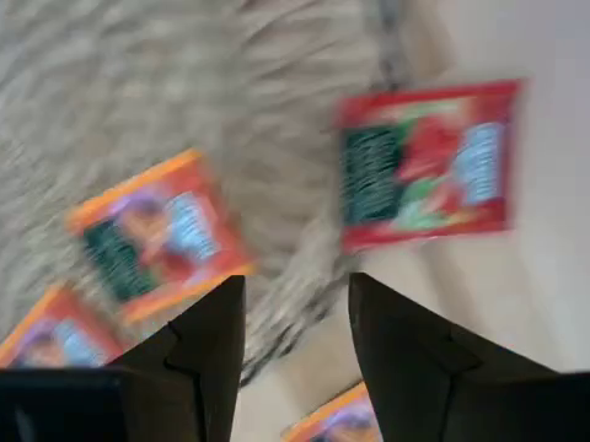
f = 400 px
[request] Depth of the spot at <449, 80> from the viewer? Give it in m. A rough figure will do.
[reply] 0.17 m
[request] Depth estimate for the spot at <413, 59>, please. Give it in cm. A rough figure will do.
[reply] 16 cm
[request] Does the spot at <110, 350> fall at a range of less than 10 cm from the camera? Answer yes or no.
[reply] no
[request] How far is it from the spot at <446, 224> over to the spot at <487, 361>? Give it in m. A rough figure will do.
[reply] 0.12 m
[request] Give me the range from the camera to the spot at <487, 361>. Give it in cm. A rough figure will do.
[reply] 6 cm
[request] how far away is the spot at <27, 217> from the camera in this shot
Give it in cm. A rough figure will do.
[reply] 19 cm
